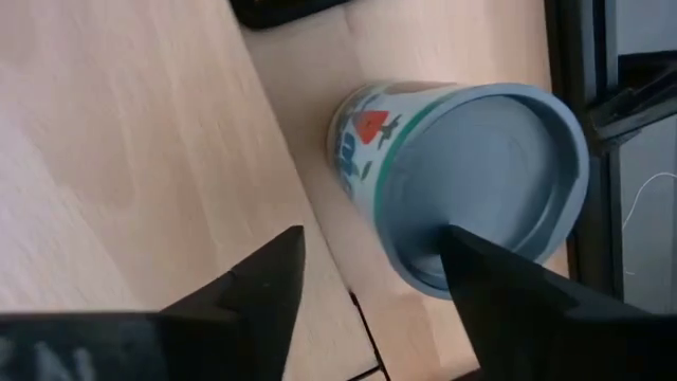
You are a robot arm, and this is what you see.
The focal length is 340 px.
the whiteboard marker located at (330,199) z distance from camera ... not visible
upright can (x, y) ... (464,181)
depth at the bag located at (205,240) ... no bag in this image
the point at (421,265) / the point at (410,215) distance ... 0.017 m
